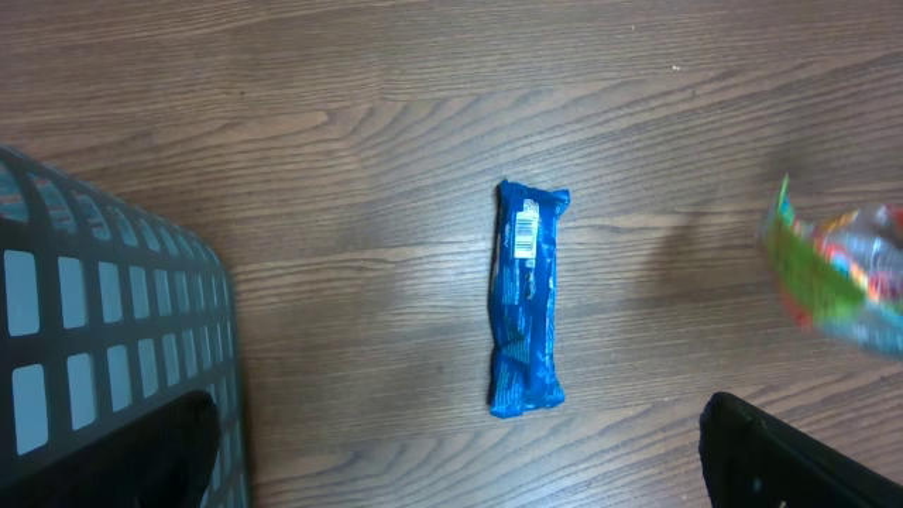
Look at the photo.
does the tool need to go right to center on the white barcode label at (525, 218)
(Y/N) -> Y
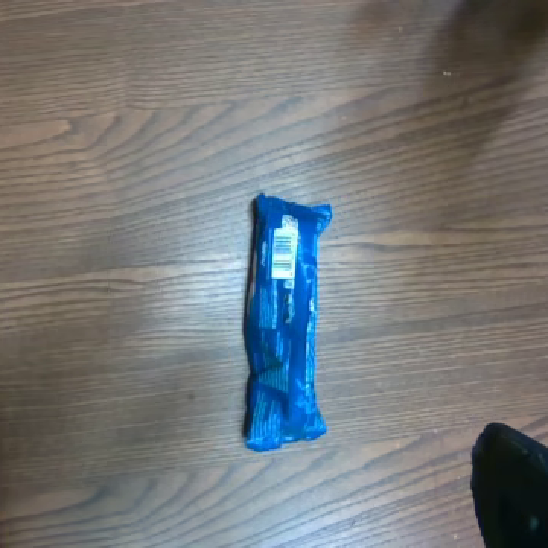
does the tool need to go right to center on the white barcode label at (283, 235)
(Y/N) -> Y
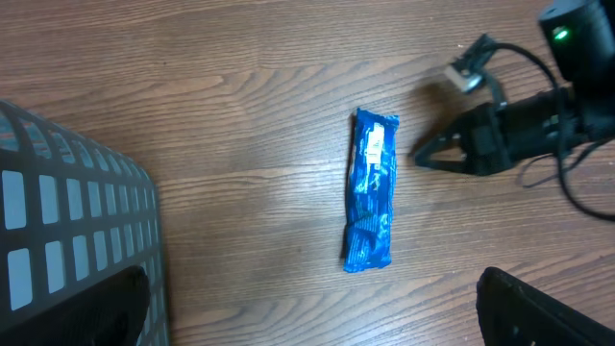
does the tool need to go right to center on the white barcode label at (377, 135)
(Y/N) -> Y
